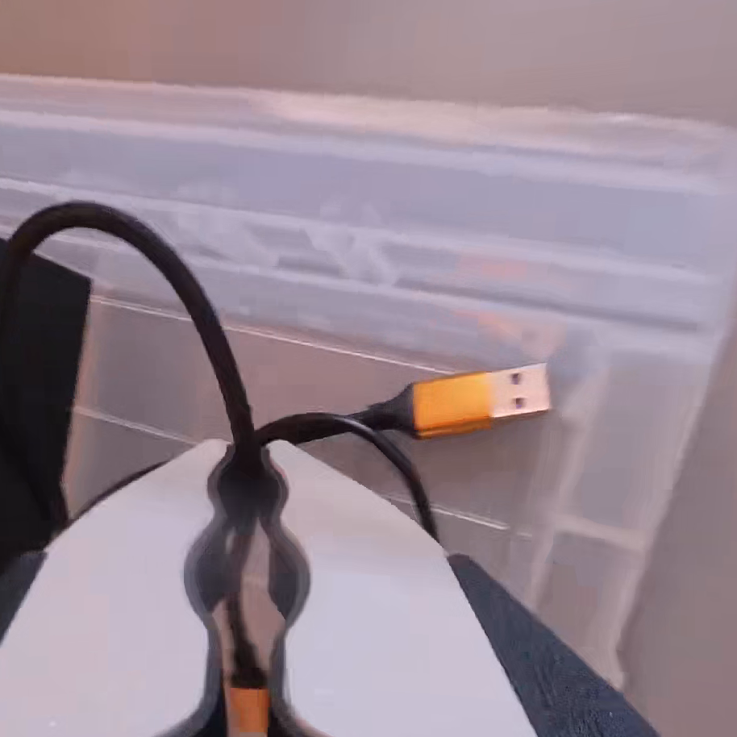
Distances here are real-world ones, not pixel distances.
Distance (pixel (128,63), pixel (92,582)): 168mm
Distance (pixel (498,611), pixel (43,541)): 152mm
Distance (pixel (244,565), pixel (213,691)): 116mm
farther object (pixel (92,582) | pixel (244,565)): pixel (244,565)
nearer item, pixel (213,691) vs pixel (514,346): pixel (213,691)
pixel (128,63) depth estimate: 199mm
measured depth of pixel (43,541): 180mm
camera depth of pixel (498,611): 86mm
